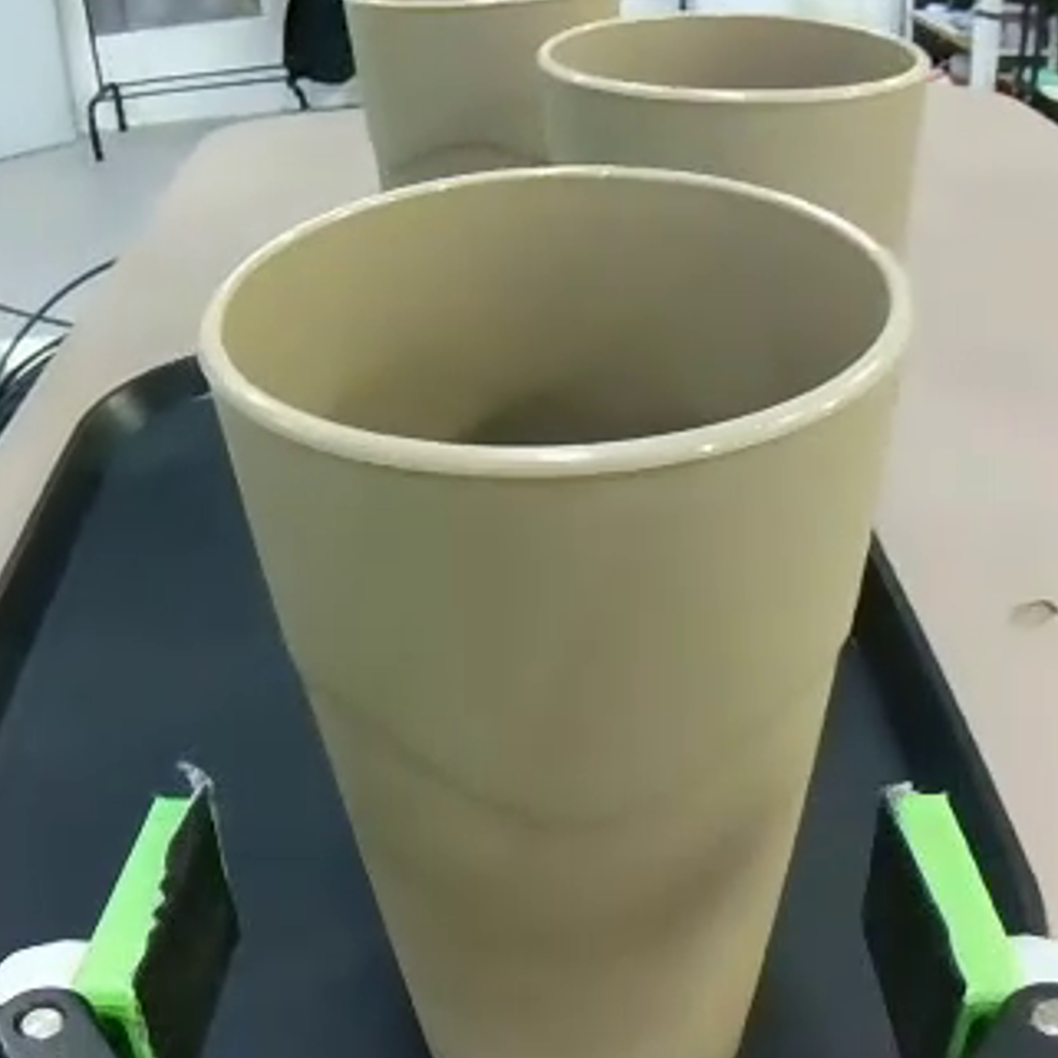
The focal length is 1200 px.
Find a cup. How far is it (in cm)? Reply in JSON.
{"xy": [637, 634], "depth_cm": 12.2}
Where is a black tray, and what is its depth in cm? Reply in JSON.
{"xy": [126, 657], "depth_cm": 32.9}
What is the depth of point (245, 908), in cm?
25.3
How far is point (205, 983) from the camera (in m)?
0.12
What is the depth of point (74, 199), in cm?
337.2
